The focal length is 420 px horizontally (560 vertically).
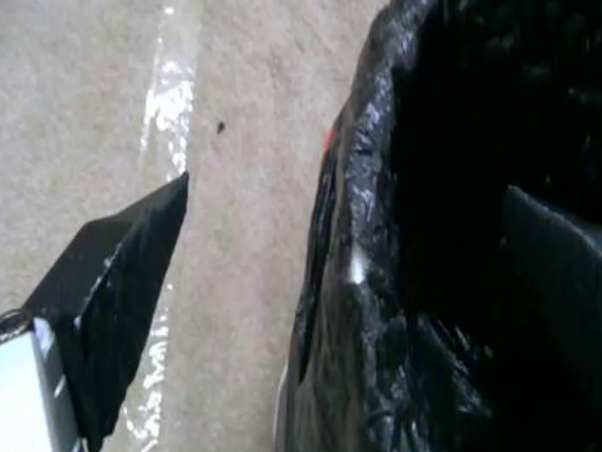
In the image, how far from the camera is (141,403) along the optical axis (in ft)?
1.07

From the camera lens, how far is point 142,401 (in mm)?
326

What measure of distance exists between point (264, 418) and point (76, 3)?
0.36 meters

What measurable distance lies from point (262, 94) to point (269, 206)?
100mm

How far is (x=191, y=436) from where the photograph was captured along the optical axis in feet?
1.06

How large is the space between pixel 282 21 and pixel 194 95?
0.13 m

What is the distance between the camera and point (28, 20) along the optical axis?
0.41 meters

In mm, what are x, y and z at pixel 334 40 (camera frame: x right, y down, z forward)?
(41, -166, 493)

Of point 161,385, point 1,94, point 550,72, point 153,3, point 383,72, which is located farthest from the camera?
point 153,3

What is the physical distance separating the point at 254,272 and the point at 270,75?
0.17 m

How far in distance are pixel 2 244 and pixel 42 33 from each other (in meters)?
0.17

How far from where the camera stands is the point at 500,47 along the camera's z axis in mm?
166

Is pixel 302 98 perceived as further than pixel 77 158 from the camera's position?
Yes

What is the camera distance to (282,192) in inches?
16.14

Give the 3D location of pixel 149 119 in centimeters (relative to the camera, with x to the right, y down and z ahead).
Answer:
(-14.4, -7.7, 40.2)

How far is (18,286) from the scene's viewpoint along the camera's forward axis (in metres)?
0.33

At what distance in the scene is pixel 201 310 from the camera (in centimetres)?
35.6

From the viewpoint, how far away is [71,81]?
1.299 ft

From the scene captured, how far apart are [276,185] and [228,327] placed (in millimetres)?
115

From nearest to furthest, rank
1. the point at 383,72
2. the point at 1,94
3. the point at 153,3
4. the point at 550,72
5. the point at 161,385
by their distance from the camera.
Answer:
the point at 383,72 < the point at 550,72 < the point at 161,385 < the point at 1,94 < the point at 153,3

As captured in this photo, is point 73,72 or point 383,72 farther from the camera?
point 73,72

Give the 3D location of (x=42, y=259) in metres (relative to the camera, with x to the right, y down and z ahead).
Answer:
(-0.206, 0.020, 0.339)

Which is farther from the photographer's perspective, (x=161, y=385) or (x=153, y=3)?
(x=153, y=3)
